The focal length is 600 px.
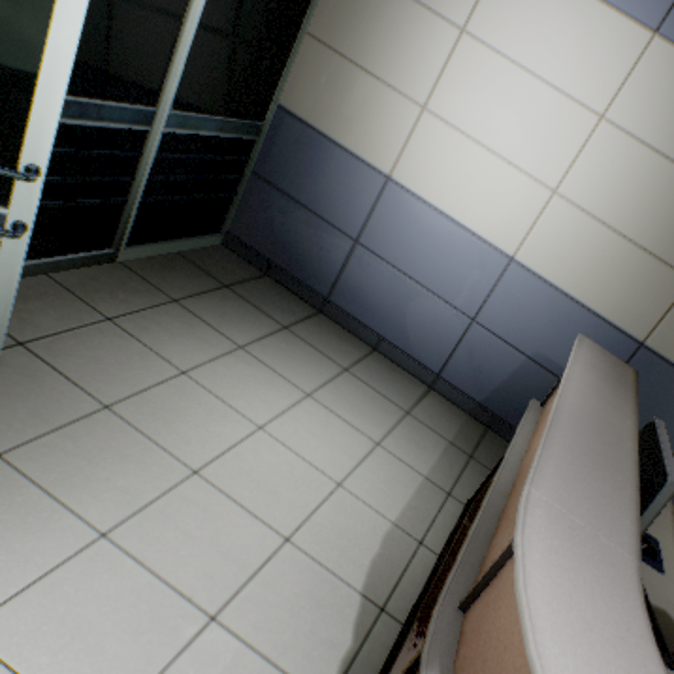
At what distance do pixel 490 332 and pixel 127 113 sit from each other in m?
2.46

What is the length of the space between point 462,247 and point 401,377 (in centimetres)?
101

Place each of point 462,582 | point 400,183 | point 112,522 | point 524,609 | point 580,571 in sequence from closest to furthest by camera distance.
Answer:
point 524,609 → point 580,571 → point 462,582 → point 112,522 → point 400,183

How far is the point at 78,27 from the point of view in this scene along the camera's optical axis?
6.76 feet

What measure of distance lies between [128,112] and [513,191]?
2195 mm

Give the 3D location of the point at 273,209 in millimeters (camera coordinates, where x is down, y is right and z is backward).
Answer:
(-911, -412, -4562)

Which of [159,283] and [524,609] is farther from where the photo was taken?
[159,283]

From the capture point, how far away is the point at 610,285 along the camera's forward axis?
3593 mm

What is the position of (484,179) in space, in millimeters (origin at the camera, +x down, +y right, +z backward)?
(-1005, 969, -3807)

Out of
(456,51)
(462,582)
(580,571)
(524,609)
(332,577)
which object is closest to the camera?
(524,609)

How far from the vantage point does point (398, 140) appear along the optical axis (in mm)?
4008

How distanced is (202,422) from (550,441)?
6.04ft

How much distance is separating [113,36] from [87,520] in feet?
7.04

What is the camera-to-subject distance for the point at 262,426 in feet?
10.5

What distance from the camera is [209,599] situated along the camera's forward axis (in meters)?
2.26

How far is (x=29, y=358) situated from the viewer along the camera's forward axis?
295 cm

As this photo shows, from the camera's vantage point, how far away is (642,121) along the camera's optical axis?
3.30 m

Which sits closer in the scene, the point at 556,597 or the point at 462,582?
the point at 556,597

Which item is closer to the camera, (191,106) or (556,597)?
(556,597)

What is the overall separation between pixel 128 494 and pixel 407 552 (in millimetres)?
1254

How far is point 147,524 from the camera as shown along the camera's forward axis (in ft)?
7.99

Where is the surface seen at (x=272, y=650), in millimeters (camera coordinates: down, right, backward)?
(1121, -215, -2171)

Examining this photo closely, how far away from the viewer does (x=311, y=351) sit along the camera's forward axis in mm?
4052
